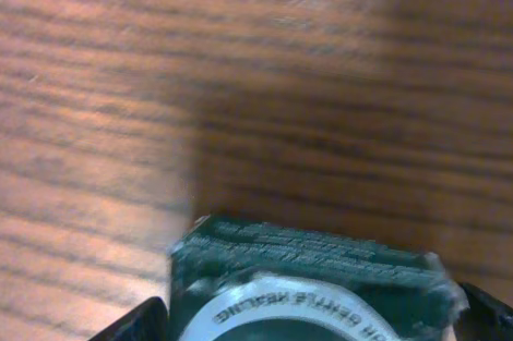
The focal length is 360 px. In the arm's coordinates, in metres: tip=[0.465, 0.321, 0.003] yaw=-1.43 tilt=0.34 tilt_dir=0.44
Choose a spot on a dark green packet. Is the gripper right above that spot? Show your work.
Dark green packet: at (313, 312)
Where the gripper would land: (301, 324)
Gap right in the picture ≈ 0.004 m
Gap up in the picture ≈ 0.014 m
Picture right, in the arm's axes = (cos(yaw), sin(yaw)) = (cos(-1.43), sin(-1.43)) = (0.140, -0.990)
Picture up, in the arm's axes = (-sin(yaw), cos(yaw)) = (0.990, 0.140)
Move = gap right * picture right + gap up * picture up = 0.004 * (0.140, -0.990) + 0.014 * (0.990, 0.140) = (0.014, -0.002) m
Target = tip + move = (0.465, 0.321) + (0.014, -0.002) = (0.479, 0.319) m
Length of the move = sqrt(0.014^2 + (-0.002)^2) = 0.014 m
Lined up (within 0.02 m)? 0.014 < 0.02, so yes
